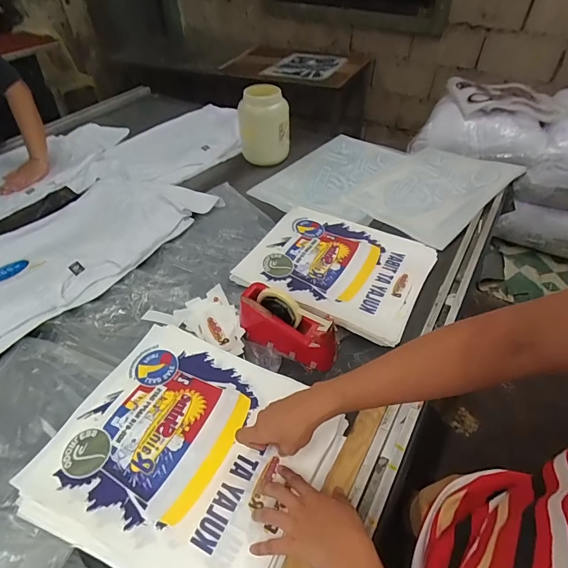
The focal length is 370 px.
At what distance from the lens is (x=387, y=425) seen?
2.023 feet

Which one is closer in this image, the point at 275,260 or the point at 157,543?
the point at 157,543

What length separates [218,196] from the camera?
1.145 metres

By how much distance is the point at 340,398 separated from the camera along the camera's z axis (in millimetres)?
469

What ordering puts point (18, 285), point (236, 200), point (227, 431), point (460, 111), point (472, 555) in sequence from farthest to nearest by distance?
point (460, 111), point (236, 200), point (18, 285), point (227, 431), point (472, 555)

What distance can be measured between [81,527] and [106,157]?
49.24 inches

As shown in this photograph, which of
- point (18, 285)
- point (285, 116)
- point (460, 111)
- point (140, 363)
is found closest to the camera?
point (140, 363)

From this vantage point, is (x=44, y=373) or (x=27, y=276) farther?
(x=27, y=276)

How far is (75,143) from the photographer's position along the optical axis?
151.7 centimetres

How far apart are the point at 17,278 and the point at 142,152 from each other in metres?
0.653

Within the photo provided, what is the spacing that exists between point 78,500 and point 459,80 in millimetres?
2106

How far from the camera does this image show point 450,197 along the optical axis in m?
1.081

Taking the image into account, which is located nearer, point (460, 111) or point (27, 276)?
point (27, 276)

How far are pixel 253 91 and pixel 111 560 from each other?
1216mm

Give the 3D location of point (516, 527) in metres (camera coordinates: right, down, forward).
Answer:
(0.235, 0.246, 0.378)

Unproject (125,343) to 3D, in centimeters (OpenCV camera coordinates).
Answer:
(-32.2, 12.1, 76.2)

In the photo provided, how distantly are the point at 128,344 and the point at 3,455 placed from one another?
25.8 cm

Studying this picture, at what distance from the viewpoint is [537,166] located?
1.595 meters

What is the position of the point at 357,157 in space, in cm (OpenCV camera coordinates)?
(26.0, -45.1, 133.5)

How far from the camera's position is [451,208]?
1.048m

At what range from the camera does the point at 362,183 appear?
3.871ft

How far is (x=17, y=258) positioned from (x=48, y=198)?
1.081 ft

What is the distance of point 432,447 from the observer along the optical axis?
143.2 centimetres
